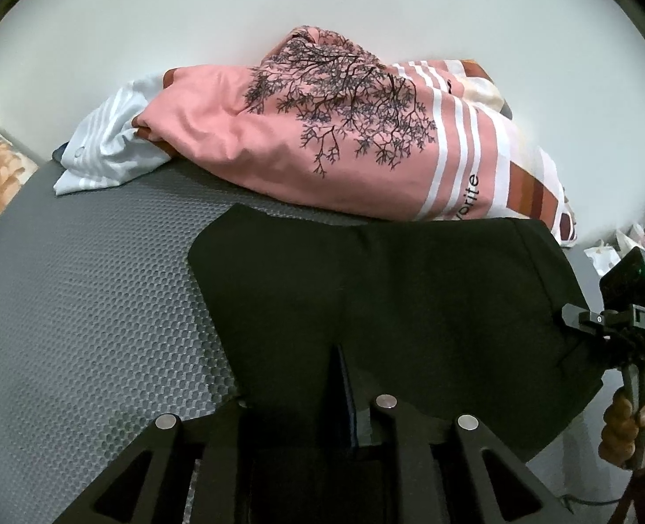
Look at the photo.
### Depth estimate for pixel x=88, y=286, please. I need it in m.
0.146

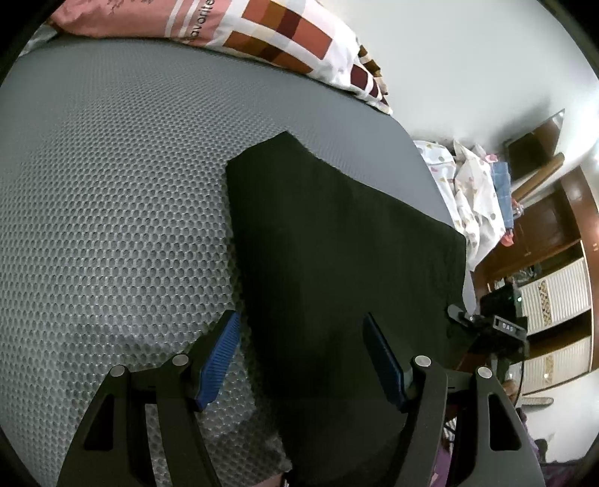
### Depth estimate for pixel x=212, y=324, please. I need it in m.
0.130

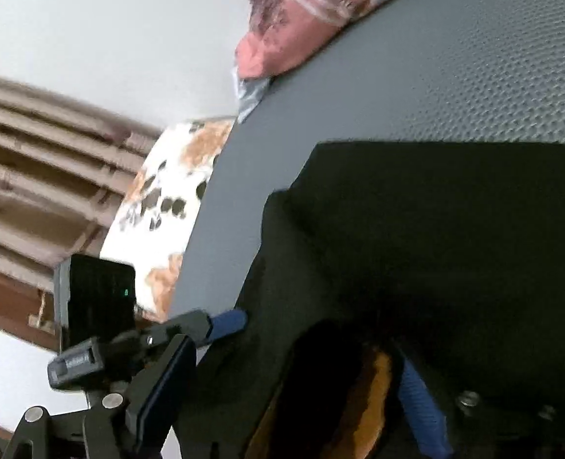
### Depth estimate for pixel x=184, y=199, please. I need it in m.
0.852

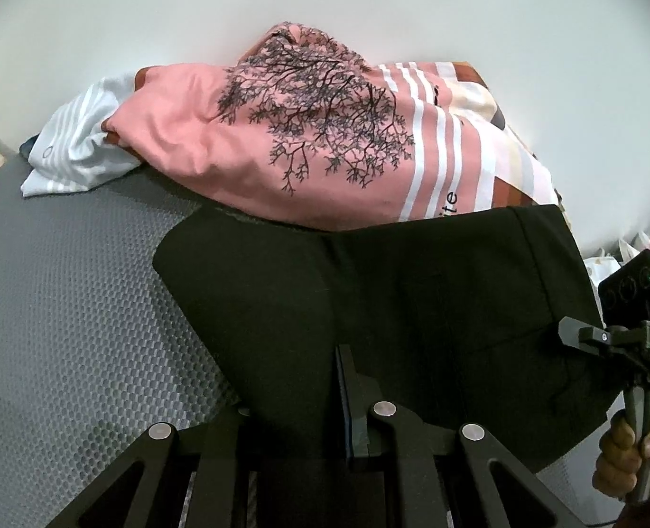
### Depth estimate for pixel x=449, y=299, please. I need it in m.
0.163

